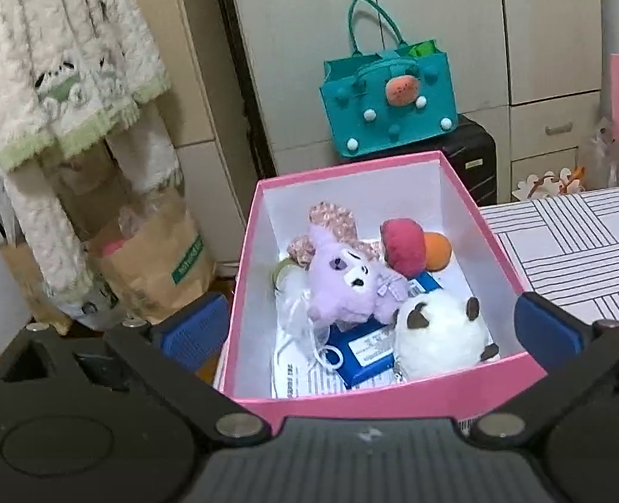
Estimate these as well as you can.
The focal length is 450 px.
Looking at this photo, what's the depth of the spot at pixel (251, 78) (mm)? 1088 mm.
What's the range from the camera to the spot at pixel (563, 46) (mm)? 1017 mm.
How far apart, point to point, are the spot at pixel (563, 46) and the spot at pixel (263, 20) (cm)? 84.2 cm.
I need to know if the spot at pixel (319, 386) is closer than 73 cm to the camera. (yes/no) Yes.
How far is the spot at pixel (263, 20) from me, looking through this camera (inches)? 38.2 in.
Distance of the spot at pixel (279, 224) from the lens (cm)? 49.7 cm.
